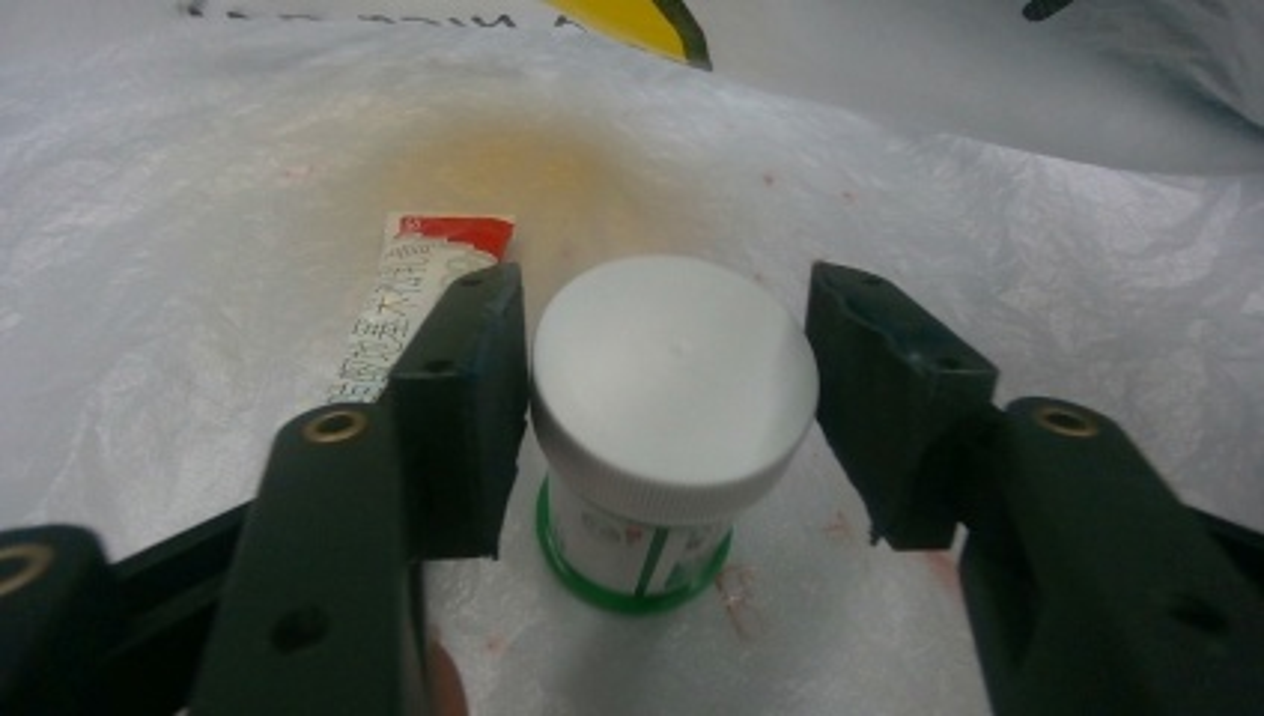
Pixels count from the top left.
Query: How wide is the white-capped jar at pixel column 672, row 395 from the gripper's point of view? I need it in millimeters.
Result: 32 millimeters
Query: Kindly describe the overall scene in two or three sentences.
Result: A black two-fingered gripper is positioned around a small container with a white lid and a green base. The container stands on a crinkled, whitish plastic covering with a yellowish stain and small reddish marks. A slim packet with a red end and printed characters lies behind the left finger, and part of a printed yellow design with a dark outline appears at the top.
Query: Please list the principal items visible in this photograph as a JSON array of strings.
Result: ["gripper", "container", "packet", "plastic sheet"]
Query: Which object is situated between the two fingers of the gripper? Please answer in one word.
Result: Jar
